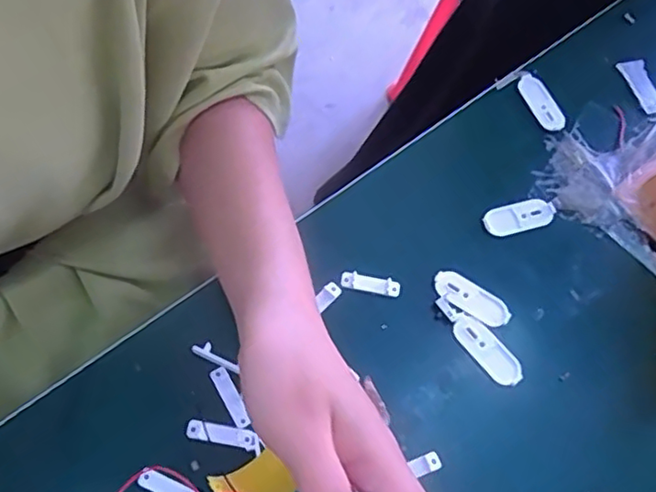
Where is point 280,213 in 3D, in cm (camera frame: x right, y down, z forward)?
(-2.6, -1.8, 33.4)

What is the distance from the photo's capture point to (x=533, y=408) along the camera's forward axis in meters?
0.368

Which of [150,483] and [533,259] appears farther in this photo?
[533,259]

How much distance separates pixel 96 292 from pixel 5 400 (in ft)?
0.293

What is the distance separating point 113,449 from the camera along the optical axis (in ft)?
1.103

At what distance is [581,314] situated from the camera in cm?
39.7

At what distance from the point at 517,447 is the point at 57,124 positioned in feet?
0.997

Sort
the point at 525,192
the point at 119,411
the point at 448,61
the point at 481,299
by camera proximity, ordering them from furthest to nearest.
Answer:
the point at 448,61
the point at 525,192
the point at 481,299
the point at 119,411

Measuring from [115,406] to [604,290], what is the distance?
31.4 cm

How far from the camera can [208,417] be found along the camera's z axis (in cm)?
34.7

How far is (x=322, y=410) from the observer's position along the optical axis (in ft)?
0.796

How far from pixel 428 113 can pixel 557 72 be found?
0.954 ft

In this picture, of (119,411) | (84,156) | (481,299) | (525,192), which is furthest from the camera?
(525,192)

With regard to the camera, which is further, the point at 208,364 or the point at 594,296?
the point at 594,296

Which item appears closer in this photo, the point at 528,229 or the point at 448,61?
the point at 528,229

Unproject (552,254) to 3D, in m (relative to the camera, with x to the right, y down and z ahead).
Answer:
(0.151, 0.006, 0.414)

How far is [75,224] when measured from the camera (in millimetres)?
421

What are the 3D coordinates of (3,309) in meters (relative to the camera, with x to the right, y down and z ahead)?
(-0.210, 0.041, 0.385)

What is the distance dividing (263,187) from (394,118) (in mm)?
510

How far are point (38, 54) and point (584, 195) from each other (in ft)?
1.149

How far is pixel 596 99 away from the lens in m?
0.470

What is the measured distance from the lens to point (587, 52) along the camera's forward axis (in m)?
0.488

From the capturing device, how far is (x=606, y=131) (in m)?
0.459
